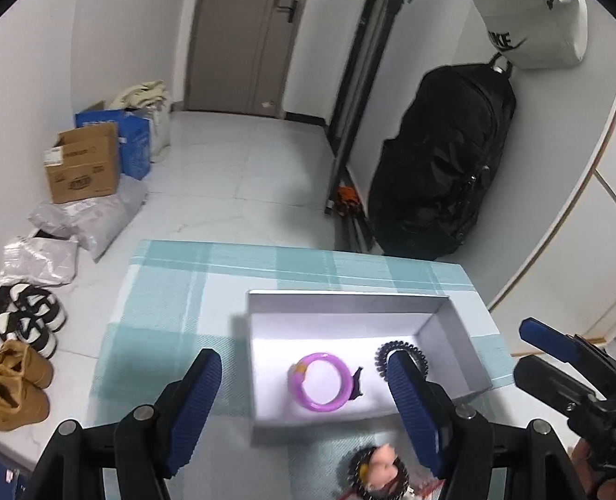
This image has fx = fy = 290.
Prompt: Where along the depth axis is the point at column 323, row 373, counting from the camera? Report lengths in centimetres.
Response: roughly 22.1 centimetres

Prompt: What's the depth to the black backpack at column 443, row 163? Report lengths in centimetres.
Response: roughly 44.6 centimetres

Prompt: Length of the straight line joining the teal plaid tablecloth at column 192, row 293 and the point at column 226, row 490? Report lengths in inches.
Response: roughly 7.0 inches

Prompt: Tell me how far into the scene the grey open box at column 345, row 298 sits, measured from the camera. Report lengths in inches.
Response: roughly 8.6 inches

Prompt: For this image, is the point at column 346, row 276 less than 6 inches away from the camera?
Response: no

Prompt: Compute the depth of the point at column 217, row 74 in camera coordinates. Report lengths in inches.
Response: roughly 77.0 inches

